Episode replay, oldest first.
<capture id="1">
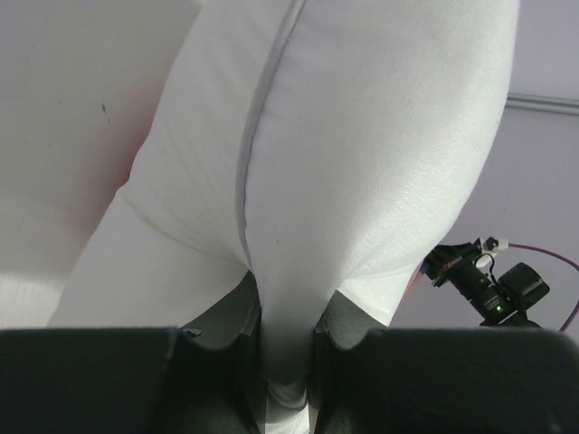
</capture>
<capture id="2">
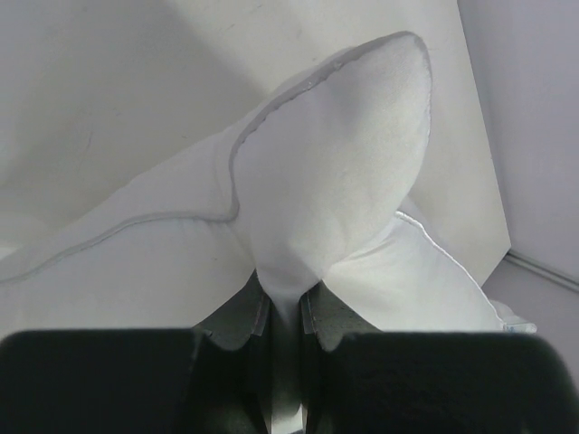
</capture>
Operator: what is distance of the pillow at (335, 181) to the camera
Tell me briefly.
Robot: About 13.4 centimetres from the camera.
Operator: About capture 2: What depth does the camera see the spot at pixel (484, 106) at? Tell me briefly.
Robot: Approximately 67.3 centimetres.
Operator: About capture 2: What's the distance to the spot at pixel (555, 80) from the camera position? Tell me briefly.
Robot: Maybe 53.6 centimetres.
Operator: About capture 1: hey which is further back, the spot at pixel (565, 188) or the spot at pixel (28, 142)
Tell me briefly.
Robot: That's the spot at pixel (565, 188).
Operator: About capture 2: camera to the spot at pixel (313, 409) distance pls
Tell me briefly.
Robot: 6.5 centimetres from the camera.
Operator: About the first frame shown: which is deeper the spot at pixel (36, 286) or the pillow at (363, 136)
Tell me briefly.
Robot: The spot at pixel (36, 286) is farther.
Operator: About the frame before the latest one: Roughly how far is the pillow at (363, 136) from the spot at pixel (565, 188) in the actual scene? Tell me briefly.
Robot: About 100.1 centimetres, straight-line.
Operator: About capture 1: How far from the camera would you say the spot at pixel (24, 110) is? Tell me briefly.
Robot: It's roughly 24.0 centimetres from the lens.
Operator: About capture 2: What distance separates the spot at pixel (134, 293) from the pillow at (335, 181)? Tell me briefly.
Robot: ~21.5 centimetres
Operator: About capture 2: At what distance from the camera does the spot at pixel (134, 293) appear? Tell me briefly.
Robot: Estimated at 28.0 centimetres.
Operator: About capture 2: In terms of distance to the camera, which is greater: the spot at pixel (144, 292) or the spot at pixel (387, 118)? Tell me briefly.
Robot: The spot at pixel (144, 292) is further.
